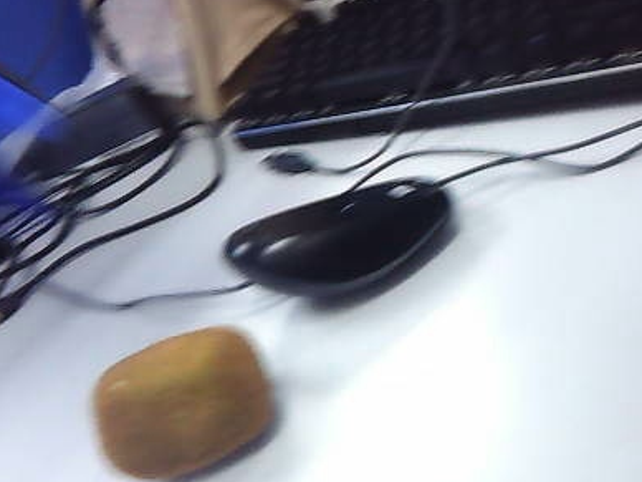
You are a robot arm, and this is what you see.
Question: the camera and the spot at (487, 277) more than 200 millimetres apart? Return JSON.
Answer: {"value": true}

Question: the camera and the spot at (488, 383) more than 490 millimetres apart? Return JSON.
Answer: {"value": false}

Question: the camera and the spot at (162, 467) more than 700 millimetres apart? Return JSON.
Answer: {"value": false}

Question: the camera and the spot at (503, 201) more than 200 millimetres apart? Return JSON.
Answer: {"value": true}

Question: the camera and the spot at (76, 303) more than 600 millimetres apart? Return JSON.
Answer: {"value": false}

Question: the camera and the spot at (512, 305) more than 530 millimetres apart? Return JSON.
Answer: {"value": false}

